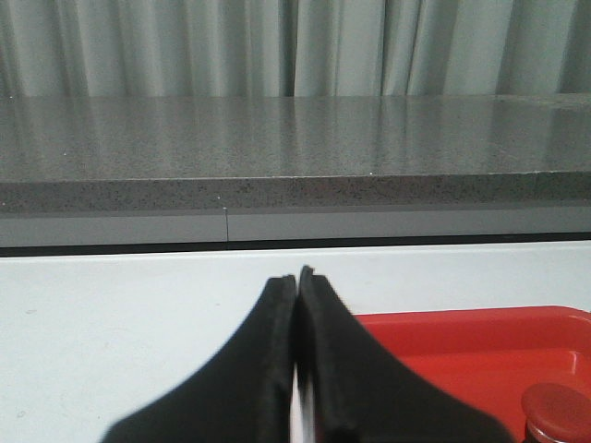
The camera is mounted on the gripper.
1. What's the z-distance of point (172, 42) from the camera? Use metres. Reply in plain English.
Relative to the camera, point (172, 42) sits at a depth of 1.068 m.
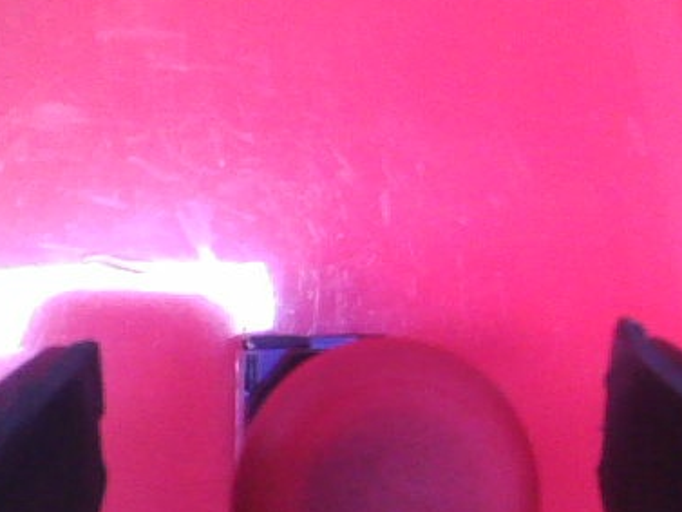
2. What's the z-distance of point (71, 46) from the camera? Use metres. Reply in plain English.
Relative to the camera, point (71, 46) sits at a depth of 0.176 m.
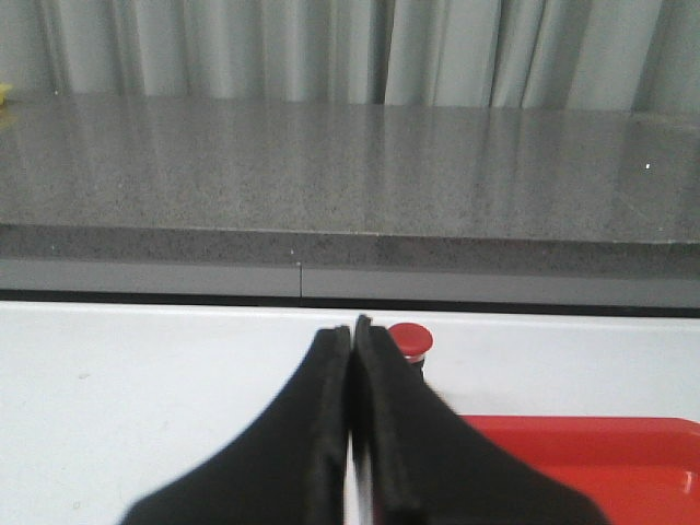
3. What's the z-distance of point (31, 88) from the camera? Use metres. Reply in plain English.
Relative to the camera, point (31, 88) sits at a depth of 1.113 m.
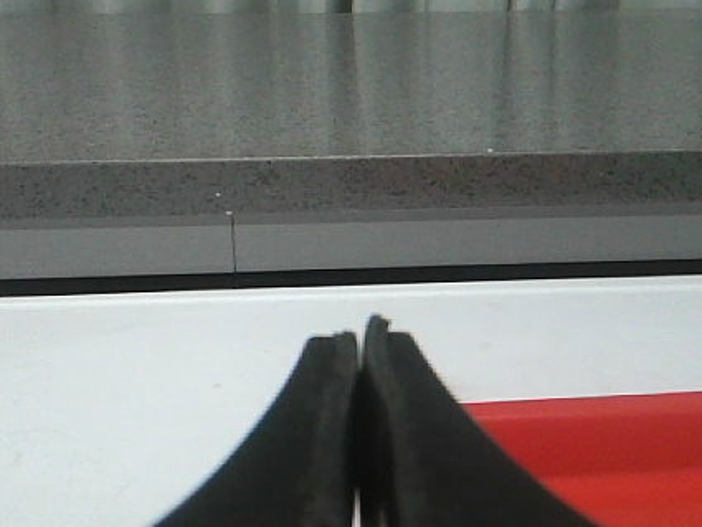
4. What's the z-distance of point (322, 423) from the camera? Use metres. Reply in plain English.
Relative to the camera, point (322, 423) sits at a depth of 0.094 m.
